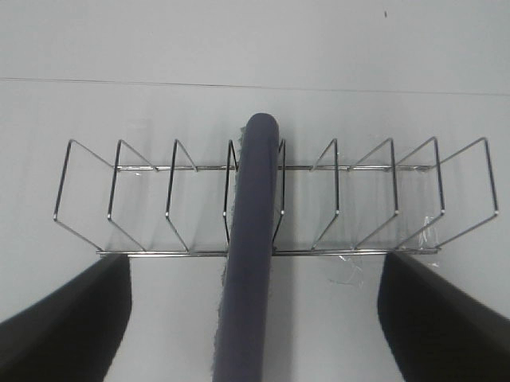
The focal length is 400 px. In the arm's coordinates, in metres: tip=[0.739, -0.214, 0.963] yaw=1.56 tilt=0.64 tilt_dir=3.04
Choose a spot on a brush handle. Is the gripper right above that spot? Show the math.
Brush handle: pixel (240, 336)
Going straight down, the gripper lands at: (236, 284)
Gap right in the picture ≈ 0.002 m
Gap up in the picture ≈ -0.027 m
Picture right, in the arm's axes = (cos(yaw), sin(yaw)) = (cos(1.56), sin(1.56)) = (0.011, 1.000)
Picture up, in the arm's axes = (-sin(yaw), cos(yaw)) = (-1.000, 0.011)
Move = gap right × picture right + gap up × picture up = 0.002 × (0.011, 1.000) + (-0.027) × (-1.000, 0.011) = (0.027, 0.002) m
Target = tip + move = (0.739, -0.214) + (0.027, 0.002) = (0.766, -0.212) m
Distance to move = √(0.027² + 0.002²) = 0.027 m
Lined up (within 0.02 m)? 0.027 ≥ 0.02, so no
